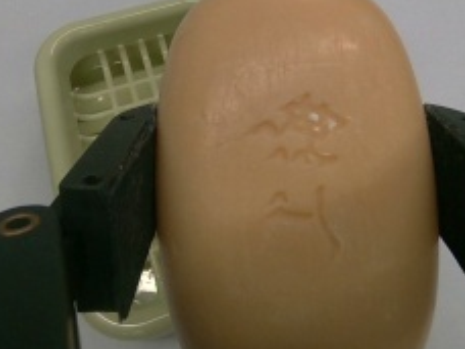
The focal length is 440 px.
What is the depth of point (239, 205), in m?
0.075
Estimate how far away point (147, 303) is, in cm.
14.2
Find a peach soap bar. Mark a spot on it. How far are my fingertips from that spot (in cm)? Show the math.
Where the fingertips would meet: at (282, 139), depth ≈ 11.4 cm
Peach soap bar: at (296, 207), depth ≈ 7.5 cm
Forward = object depth - fingertip depth = 7.5 - 11.4 = -3.9 cm
Right of the fingertips ≈ -0.1 cm
Down from the fingertips ≈ 0.9 cm
Distance = √(forward² + right² + down²) = √((-3.9)² + (-0.1)² + 0.9²) = 4.0 cm
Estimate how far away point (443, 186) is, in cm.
8.6
